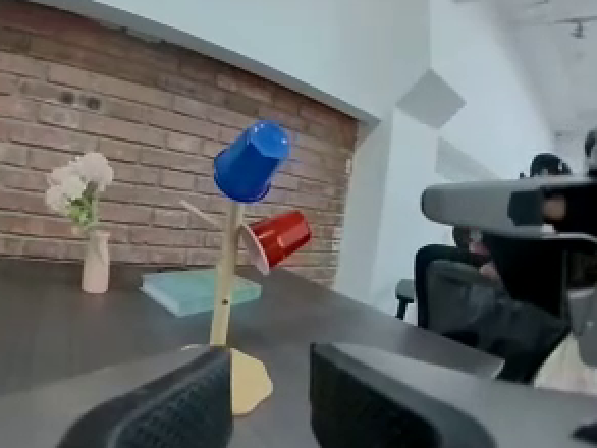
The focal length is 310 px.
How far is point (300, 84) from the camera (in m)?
1.04
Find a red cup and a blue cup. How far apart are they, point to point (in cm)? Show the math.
Red cup: pixel (274, 239), depth ≈ 37.8 cm
Blue cup: pixel (247, 165), depth ≈ 30.9 cm
Difference across the image ≈ 9.1 cm
Depth difference = 37.8 - 30.9 = 6.9 cm
Distance = sqrt(difference across the image^2 + depth difference^2) = sqrt(9.1^2 + 6.9^2) = 11.4 cm
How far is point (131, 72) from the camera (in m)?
0.83
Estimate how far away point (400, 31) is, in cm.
120.5
